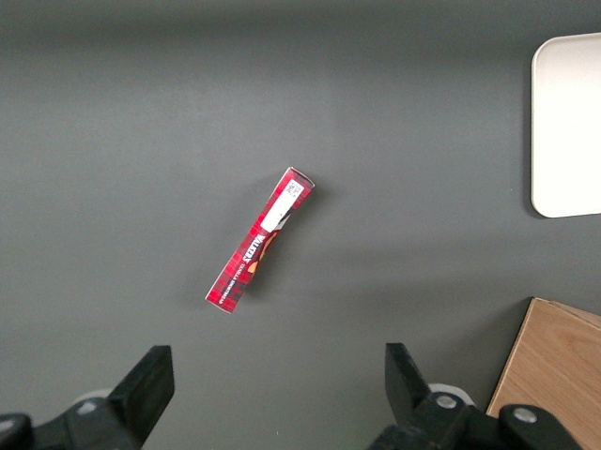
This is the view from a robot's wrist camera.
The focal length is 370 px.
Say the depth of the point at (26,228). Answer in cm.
It's 55.5 cm away.
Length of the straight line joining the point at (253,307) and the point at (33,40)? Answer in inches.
They're about 19.7 in apart.
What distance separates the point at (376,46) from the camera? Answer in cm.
Somewhere near 52.2 cm.
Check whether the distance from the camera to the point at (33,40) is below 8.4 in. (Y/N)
N
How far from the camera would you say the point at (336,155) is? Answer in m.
Somewhere near 0.546 m.
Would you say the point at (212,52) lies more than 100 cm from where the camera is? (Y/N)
N
